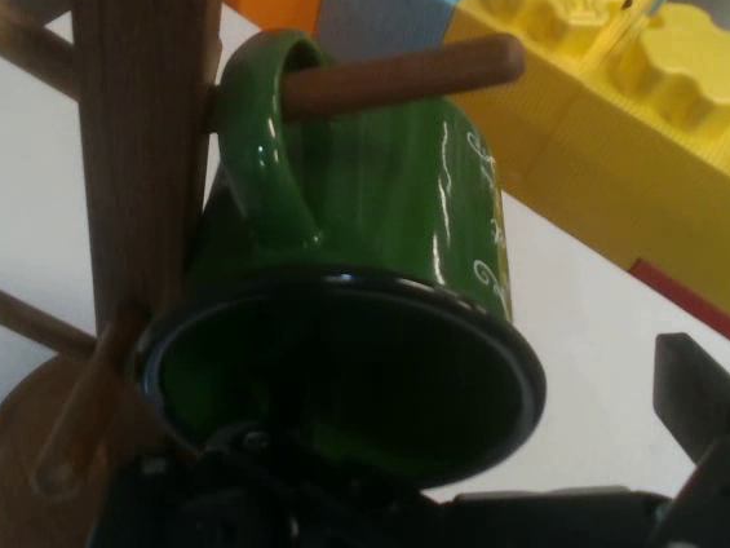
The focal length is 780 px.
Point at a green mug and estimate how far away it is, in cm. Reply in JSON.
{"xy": [379, 252], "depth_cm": 15.9}
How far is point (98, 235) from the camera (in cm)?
18.7
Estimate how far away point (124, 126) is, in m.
0.154
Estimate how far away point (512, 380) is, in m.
0.172
